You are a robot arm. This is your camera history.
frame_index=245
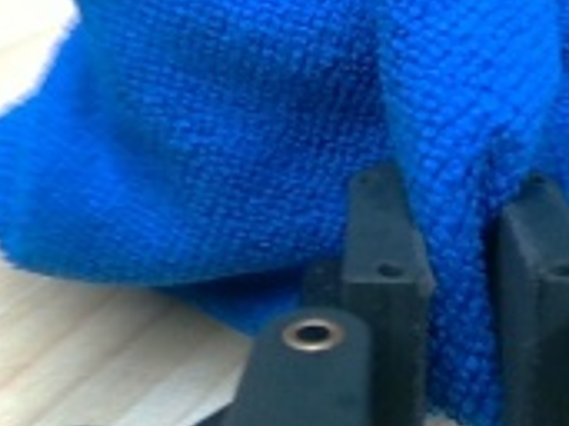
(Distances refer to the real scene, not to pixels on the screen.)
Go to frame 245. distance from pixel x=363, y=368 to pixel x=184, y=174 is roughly 5.7 cm
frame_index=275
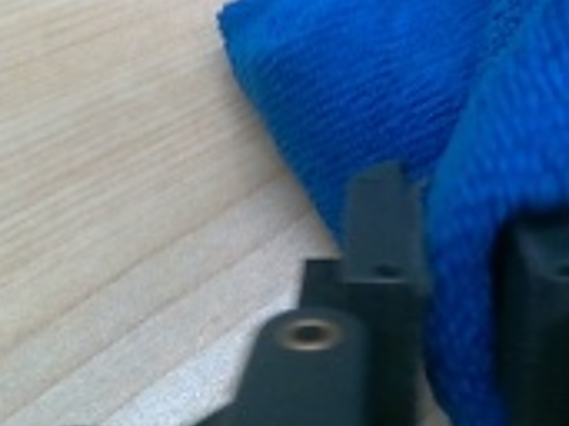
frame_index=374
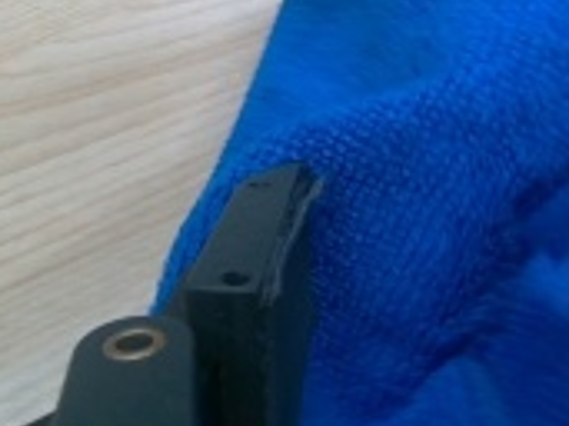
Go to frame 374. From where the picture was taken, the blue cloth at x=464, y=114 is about 11.3 cm away.
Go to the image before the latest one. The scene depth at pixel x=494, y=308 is 8.9 cm.
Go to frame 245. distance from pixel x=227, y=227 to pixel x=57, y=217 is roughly 3.8 cm
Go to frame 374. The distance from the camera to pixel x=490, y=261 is 10.7 cm.
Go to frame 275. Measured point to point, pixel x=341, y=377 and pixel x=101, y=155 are 10.3 cm apart.
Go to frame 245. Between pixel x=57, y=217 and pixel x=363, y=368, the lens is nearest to pixel x=363, y=368.
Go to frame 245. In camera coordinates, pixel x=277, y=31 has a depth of 9.4 cm.
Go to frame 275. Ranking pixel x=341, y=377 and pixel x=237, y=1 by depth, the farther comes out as pixel x=237, y=1.
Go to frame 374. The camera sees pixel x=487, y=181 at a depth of 10.6 cm.
